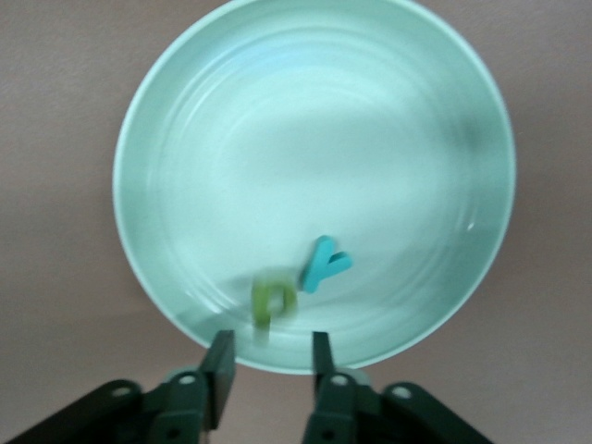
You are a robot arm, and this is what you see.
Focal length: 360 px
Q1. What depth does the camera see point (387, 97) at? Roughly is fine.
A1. 7 inches

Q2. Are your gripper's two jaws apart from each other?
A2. Yes, there is a clear gap between the two jaws.

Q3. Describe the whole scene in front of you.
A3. A round, pale mint-green dish sits on a plain brownish surface. Near its lower edge are a blue Y-shaped piece and a blurry green piece that looks like a letter P. The two black jaws of my gripper reach in from the bottom of the view.

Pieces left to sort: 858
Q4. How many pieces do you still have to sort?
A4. I still have 858 pieces to sort.

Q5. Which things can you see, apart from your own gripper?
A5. I can see a round mint-green dish, a blue Y-shaped piece and a green piece that looks like a letter P.

